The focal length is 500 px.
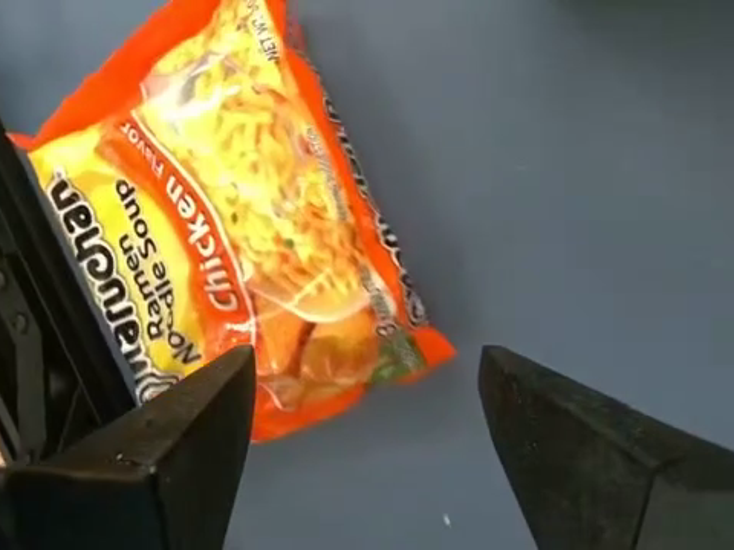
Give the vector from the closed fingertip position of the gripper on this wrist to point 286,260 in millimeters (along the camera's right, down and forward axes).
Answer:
(-24, -24, 31)

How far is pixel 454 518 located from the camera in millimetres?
176

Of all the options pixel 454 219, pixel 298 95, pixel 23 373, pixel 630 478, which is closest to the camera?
pixel 630 478

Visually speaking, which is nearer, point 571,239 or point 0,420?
point 571,239

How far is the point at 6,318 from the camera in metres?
0.191

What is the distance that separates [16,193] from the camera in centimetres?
19.6

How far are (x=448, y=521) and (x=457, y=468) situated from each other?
0.022 meters

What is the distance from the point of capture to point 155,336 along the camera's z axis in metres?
0.162

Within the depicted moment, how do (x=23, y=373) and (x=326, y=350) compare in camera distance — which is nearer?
(x=326, y=350)

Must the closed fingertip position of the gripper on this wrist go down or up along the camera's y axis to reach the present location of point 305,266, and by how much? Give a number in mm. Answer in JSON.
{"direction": "up", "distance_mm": 23}

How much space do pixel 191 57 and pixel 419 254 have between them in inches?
3.68

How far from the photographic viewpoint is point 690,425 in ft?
0.486

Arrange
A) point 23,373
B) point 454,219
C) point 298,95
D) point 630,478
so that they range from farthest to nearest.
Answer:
point 23,373, point 454,219, point 298,95, point 630,478

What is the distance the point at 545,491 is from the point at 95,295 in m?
0.158

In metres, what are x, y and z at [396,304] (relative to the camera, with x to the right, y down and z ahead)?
(0.008, 0.008, 0.140)

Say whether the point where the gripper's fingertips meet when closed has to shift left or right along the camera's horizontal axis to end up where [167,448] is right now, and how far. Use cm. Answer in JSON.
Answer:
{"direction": "left", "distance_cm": 2.6}

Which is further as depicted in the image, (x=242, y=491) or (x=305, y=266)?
(x=242, y=491)

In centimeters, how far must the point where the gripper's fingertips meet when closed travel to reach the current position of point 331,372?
4.2

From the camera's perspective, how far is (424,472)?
17.6 centimetres

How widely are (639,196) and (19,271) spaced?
223 millimetres

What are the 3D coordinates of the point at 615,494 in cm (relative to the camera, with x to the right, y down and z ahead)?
(3.2, 2.9, 6.7)

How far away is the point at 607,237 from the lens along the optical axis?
145 millimetres

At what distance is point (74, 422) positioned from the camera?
0.188 metres

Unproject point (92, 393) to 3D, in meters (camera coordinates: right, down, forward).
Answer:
(-0.114, 0.049, 0.194)

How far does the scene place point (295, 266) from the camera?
0.462 feet

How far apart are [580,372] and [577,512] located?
0.281 ft

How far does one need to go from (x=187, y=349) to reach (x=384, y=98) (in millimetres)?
103
